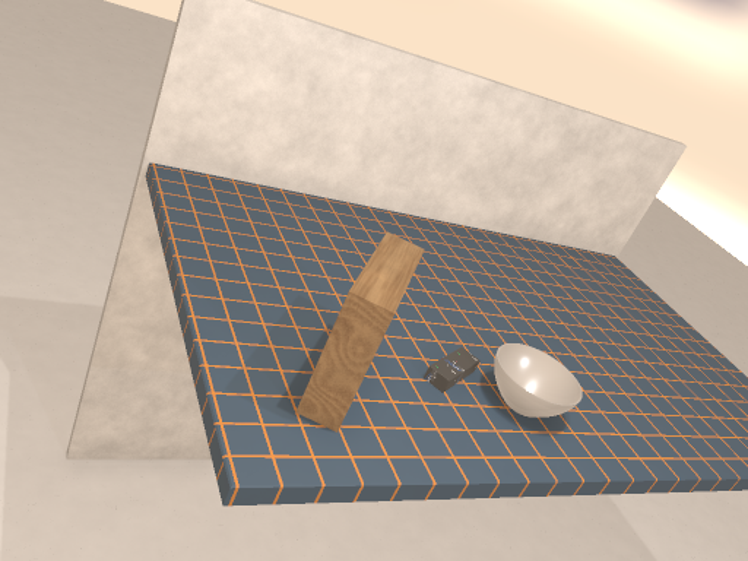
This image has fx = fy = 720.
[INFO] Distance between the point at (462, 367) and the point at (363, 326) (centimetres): 29.4
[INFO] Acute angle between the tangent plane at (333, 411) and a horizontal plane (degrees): 90
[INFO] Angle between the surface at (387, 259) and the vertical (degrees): 90
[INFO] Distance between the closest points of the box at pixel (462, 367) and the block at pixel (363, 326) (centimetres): 7.5
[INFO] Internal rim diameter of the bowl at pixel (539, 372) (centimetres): 12.9
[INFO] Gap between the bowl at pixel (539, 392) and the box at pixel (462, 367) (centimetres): 2.5
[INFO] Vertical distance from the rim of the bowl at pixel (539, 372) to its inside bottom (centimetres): 5.5
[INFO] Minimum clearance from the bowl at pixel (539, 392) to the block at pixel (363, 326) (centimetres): 16.2
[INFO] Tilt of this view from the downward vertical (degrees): 63
